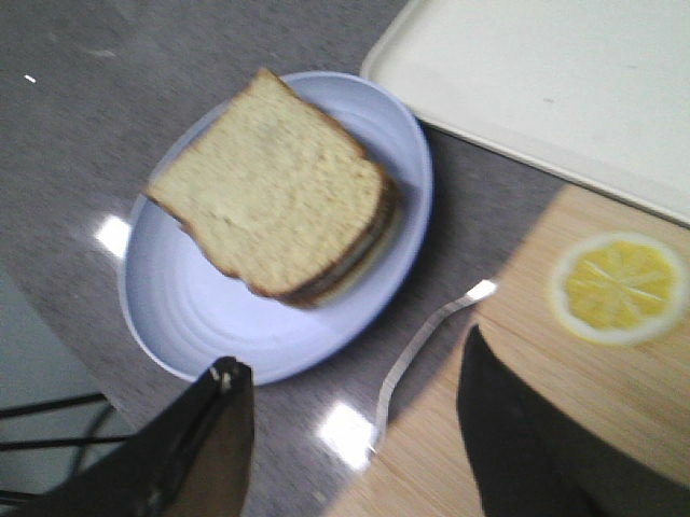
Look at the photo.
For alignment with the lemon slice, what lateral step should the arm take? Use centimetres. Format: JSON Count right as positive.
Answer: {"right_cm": 12.5}
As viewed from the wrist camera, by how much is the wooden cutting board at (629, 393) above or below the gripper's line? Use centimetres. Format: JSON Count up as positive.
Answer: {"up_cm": -7.2}
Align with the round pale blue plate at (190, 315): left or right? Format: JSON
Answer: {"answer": "left"}
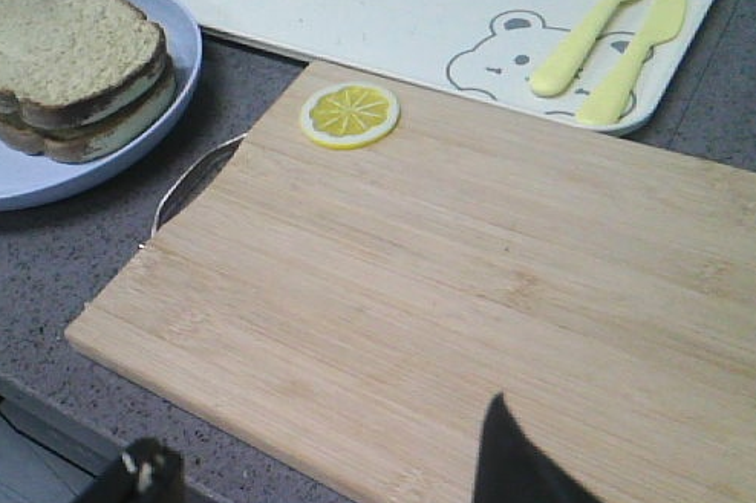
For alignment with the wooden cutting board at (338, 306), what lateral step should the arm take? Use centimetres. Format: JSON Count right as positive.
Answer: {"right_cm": 1.0}
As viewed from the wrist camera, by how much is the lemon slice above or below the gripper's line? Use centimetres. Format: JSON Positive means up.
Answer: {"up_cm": 0.8}
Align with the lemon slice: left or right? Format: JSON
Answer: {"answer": "right"}
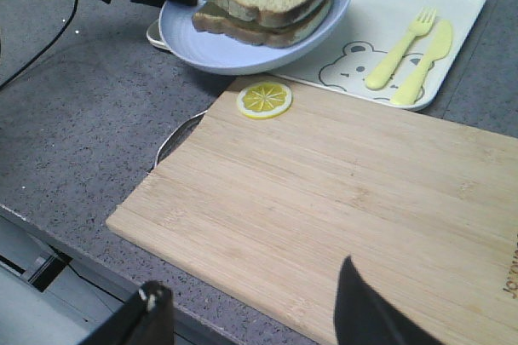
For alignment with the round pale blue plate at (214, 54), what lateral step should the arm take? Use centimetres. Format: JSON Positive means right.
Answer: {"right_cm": -4.0}
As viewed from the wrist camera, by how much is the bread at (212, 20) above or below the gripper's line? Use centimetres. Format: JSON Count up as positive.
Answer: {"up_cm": 8.8}
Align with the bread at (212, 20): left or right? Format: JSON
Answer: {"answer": "left"}
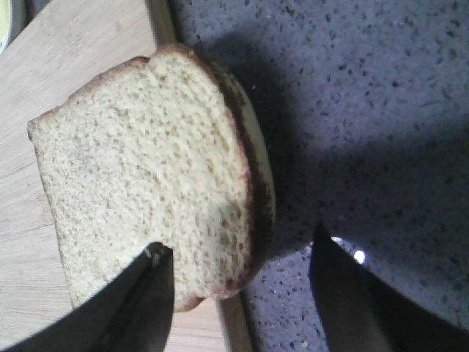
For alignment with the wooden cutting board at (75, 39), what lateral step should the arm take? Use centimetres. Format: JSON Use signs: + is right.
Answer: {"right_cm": -9.4}
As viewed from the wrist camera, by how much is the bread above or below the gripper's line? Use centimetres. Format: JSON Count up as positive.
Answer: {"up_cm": 2.2}
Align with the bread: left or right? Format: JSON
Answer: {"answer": "left"}
